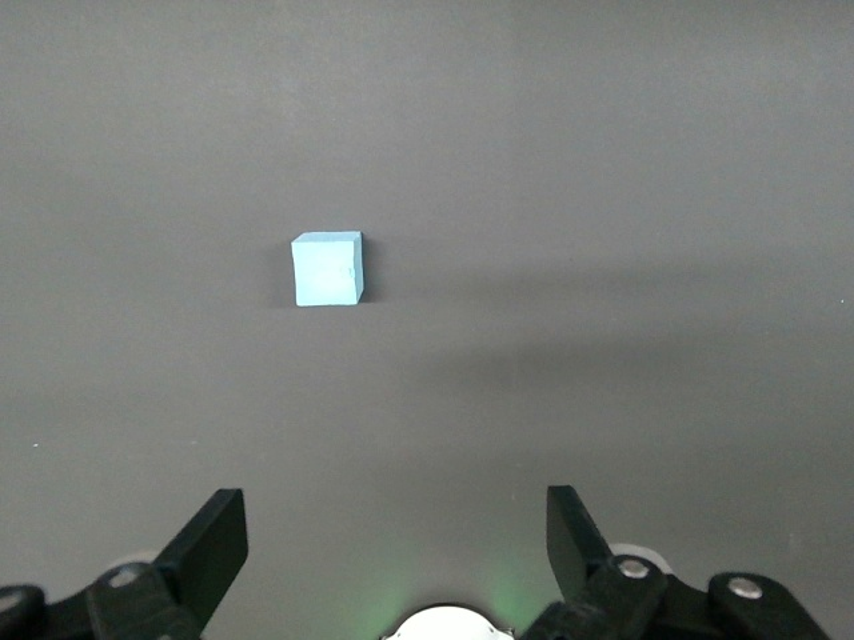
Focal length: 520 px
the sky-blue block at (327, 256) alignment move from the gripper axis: Left: 8.7 centimeters; up: 9.8 centimeters.
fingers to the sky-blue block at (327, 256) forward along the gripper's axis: 32.7 centimeters.
